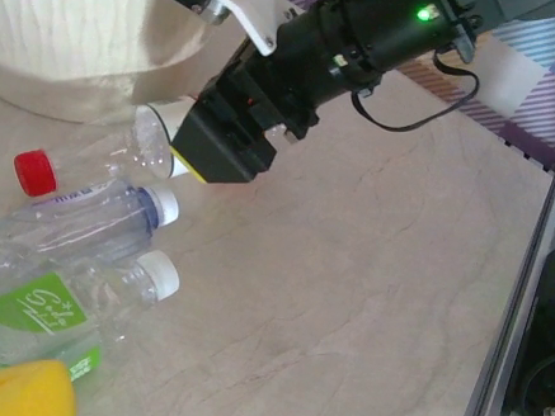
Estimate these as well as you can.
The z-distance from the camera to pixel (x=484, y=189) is 0.545 metres.
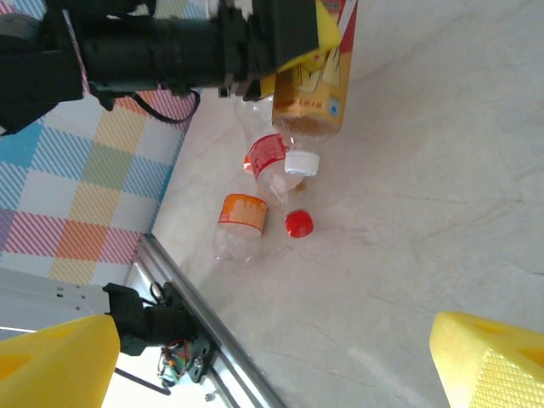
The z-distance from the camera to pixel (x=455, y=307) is 0.264 metres.
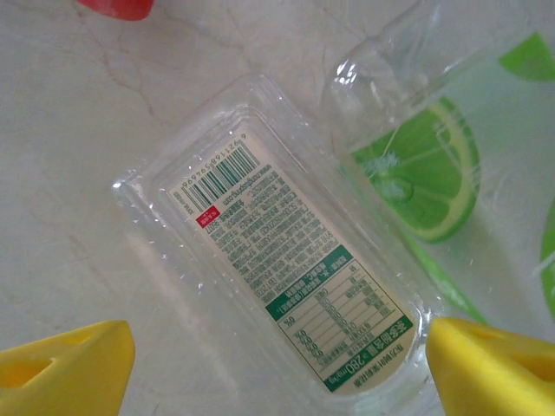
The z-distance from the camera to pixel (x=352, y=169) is 0.146 metres.
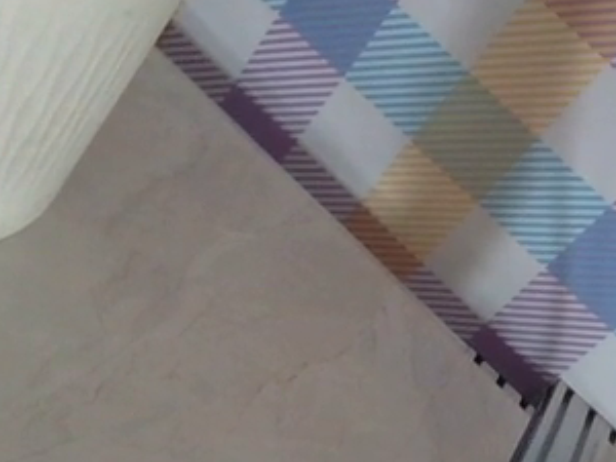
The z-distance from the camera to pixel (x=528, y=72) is 0.690 metres.
